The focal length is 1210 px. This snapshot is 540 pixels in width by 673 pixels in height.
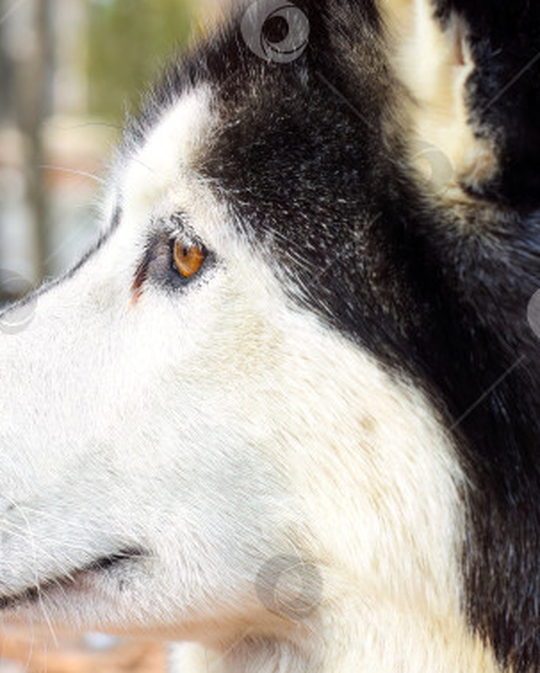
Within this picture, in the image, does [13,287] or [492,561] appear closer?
[492,561]

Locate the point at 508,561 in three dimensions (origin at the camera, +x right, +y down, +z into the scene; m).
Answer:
(0.31, 0.29, 1.59)

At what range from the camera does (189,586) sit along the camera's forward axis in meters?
1.72

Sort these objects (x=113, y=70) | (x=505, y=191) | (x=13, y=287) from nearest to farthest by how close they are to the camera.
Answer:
(x=505, y=191) → (x=13, y=287) → (x=113, y=70)

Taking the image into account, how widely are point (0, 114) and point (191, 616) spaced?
1267 cm

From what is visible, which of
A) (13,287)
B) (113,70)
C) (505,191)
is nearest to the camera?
(505,191)

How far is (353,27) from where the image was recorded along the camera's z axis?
1.77 meters

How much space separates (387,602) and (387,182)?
0.58 meters

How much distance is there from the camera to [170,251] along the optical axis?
1.82 meters

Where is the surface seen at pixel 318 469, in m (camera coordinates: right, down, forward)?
(0.07, 0.18, 1.67)

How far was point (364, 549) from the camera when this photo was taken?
1.65 m

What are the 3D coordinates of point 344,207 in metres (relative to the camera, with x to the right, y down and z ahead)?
(0.11, -0.18, 1.71)

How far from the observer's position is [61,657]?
4.42 meters

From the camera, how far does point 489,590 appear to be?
160 centimetres

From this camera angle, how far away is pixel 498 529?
1.59m

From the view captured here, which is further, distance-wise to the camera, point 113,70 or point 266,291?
point 113,70

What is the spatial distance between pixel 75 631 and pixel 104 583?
0.48ft

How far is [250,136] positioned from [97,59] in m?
12.3

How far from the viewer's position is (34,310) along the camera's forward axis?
1914mm

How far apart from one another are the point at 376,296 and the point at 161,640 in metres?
0.65

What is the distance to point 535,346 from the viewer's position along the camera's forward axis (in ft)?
5.15

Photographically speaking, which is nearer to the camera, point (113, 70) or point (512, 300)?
point (512, 300)

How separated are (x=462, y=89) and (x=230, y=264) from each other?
1.40 ft
